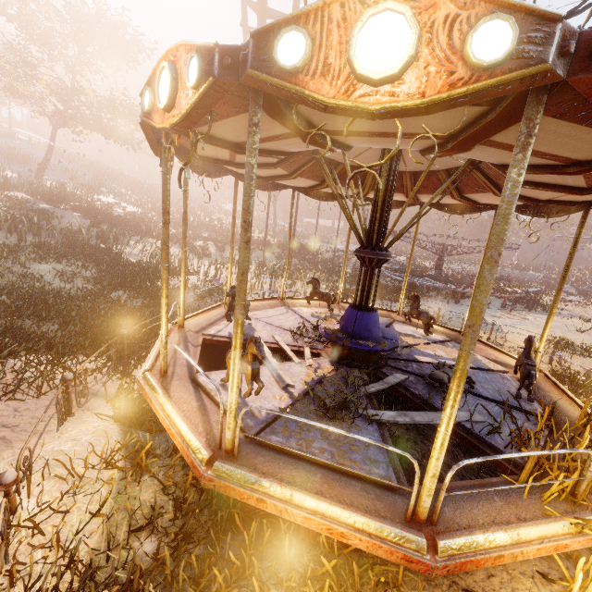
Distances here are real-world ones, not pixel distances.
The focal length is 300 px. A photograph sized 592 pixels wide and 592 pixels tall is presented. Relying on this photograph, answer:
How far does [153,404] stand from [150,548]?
150cm

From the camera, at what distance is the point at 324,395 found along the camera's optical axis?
458 cm

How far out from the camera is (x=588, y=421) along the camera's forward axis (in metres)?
4.07

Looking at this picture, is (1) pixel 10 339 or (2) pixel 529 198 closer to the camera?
(2) pixel 529 198

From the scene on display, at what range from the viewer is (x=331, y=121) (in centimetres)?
274

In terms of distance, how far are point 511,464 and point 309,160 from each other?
5.86 meters

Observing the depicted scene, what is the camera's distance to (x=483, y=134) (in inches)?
97.0

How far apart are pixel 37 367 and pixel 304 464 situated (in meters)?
5.89

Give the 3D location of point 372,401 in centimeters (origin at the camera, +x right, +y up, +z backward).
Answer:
(118, -164, -459)

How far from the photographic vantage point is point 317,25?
1.84 m

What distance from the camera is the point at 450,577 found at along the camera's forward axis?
8.79 feet

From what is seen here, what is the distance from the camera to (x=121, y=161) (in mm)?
79438

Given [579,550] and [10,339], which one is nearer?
[579,550]

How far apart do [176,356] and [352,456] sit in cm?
325

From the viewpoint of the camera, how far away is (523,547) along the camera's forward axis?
253cm

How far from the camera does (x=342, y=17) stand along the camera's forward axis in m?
1.79

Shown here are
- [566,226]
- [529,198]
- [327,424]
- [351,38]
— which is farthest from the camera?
[566,226]

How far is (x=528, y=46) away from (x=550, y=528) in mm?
3740

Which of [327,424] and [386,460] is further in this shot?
[327,424]

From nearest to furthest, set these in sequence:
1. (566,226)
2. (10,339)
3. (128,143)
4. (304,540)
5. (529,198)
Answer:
(304,540)
(529,198)
(10,339)
(128,143)
(566,226)

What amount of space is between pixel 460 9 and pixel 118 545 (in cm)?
517

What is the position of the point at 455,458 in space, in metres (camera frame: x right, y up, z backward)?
(2.34, -2.38, -4.33)

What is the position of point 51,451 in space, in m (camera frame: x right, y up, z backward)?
(-3.27, -2.08, -3.96)
